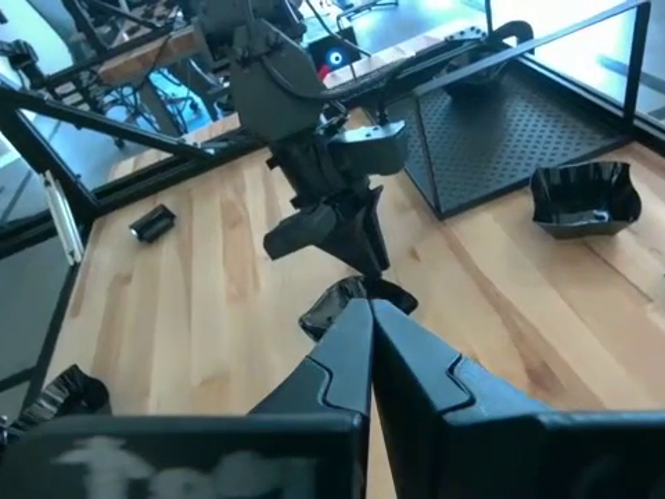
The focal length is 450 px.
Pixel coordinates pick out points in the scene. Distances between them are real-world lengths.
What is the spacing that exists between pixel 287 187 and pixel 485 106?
11.92 inches

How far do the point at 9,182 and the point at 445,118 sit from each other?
13.093 ft

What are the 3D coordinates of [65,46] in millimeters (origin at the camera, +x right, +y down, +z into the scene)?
(-1496, -1139, 2511)

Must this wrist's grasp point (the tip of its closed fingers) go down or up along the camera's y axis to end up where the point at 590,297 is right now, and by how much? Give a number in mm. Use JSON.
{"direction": "down", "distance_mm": 23}

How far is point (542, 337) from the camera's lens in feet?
1.20

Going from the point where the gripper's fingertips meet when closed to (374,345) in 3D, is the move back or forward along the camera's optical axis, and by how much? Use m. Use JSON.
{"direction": "back", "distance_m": 0.019}

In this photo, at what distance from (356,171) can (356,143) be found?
0.081 feet

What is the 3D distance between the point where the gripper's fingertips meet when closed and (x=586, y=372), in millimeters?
299

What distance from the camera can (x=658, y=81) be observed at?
1926mm

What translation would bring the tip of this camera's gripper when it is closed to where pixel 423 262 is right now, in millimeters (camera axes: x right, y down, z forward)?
(82, -4, 356)

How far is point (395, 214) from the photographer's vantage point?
0.53 metres

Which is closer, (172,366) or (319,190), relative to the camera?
(319,190)

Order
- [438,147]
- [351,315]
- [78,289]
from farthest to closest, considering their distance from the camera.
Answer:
1. [78,289]
2. [438,147]
3. [351,315]

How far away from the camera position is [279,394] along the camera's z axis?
0.06m

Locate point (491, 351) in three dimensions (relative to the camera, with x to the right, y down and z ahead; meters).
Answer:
(0.132, 0.084, 0.373)

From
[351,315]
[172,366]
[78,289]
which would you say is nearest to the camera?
[351,315]

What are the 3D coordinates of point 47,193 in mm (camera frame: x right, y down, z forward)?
(-445, -88, 703)

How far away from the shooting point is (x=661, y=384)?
0.31 metres

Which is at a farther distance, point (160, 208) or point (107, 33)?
point (107, 33)

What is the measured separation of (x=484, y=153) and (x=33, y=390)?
23.72 inches

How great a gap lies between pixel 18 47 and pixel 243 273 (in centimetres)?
159.9

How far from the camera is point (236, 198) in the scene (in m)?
0.67

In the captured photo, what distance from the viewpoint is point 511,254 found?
17.17 inches

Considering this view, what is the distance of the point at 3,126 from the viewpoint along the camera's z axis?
0.64 m

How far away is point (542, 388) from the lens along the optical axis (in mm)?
338

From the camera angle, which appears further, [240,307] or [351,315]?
[240,307]

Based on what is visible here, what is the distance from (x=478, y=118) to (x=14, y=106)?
0.65m
